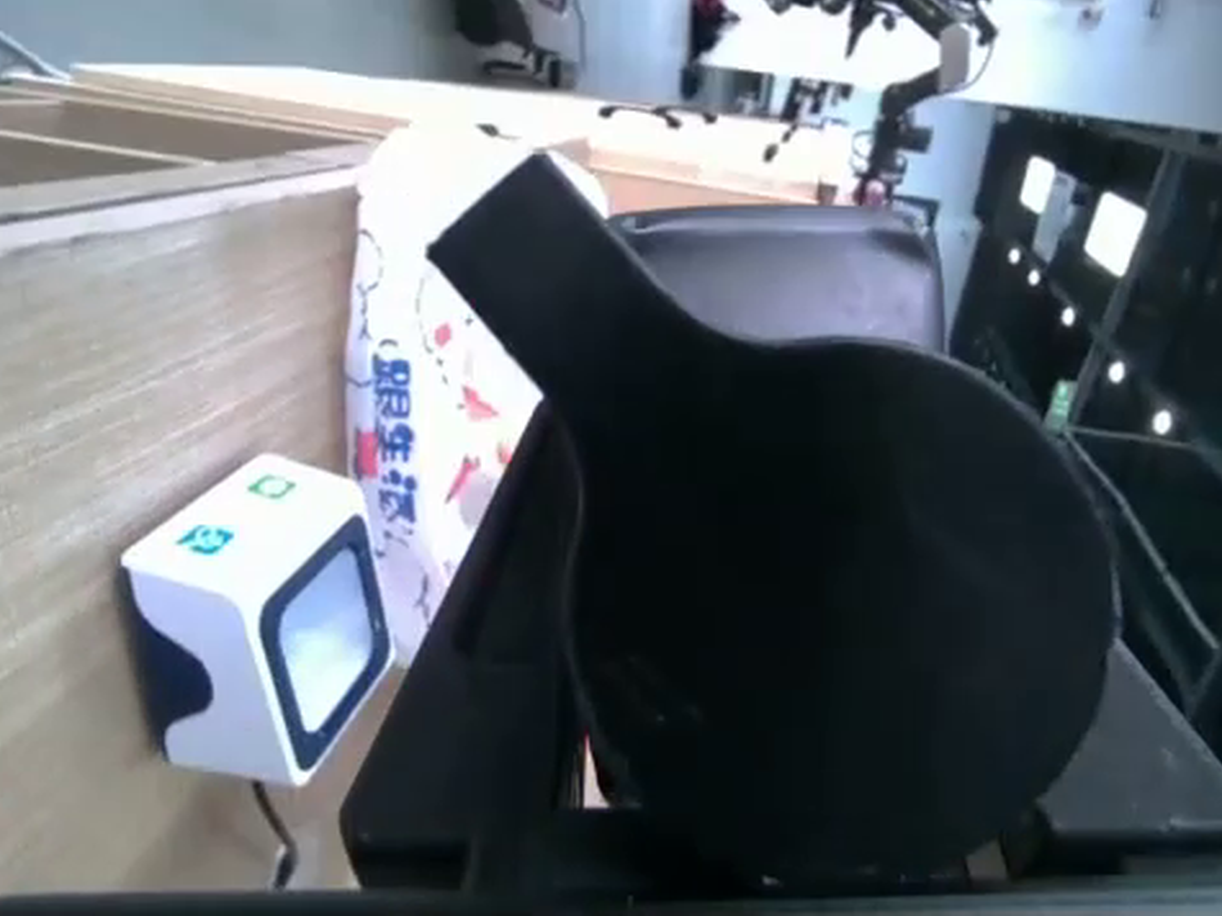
<question>Width across the scanner, please. Use cm.</question>
<answer>10.4 cm</answer>
<question>How much is the distance from the pouch to the scanner (cm)?</question>
<answer>16.8 cm</answer>
<question>which of the pouch and the scanner does the camera see from farther away</question>
<answer>the pouch</answer>
